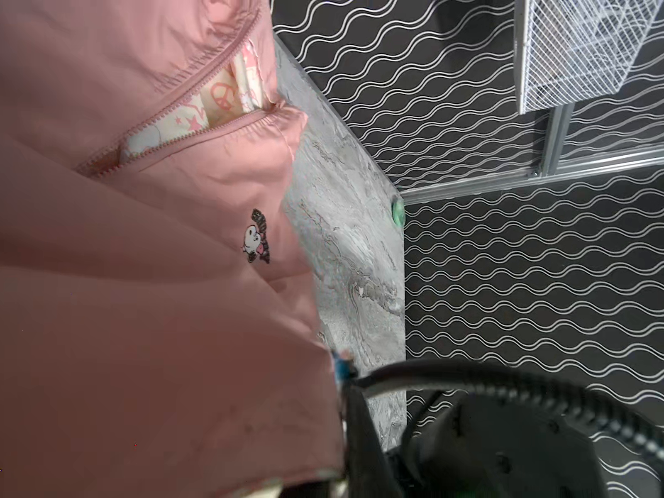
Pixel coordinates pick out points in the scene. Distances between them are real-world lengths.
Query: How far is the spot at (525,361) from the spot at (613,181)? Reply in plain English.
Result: The vector from the spot at (525,361) to the spot at (613,181) has a length of 481 millimeters.
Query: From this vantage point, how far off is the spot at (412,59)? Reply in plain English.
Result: The distance between the camera and the spot at (412,59) comes out to 477 millimeters.
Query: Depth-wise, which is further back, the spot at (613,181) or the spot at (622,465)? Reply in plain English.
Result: Seen from the camera, of the spot at (613,181) and the spot at (622,465) the further one is the spot at (613,181).
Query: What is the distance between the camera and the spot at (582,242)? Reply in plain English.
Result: The spot at (582,242) lies at roughly 674 millimeters from the camera.
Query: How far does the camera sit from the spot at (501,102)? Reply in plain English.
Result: The spot at (501,102) sits 556 millimeters from the camera.
